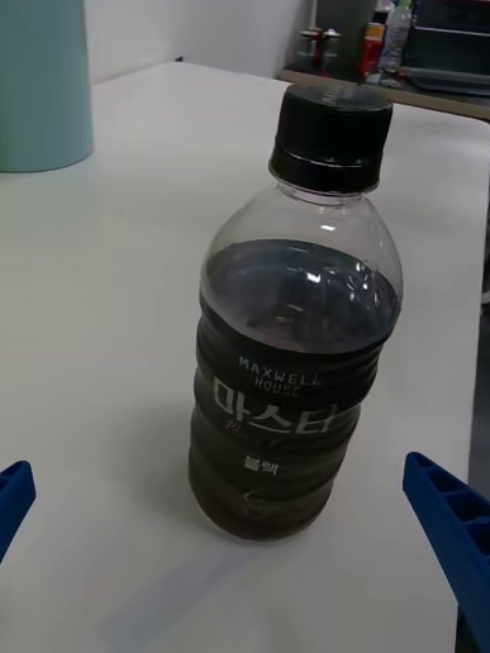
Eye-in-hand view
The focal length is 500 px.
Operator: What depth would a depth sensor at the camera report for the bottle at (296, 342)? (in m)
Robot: 0.149
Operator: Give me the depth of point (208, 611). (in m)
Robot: 0.196
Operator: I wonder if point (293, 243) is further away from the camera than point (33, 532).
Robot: no
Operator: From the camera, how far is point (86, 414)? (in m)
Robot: 0.267
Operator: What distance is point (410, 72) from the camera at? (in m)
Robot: 1.558
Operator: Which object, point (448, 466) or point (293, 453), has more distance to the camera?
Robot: point (448, 466)
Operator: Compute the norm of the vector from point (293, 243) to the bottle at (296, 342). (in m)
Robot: 0.029
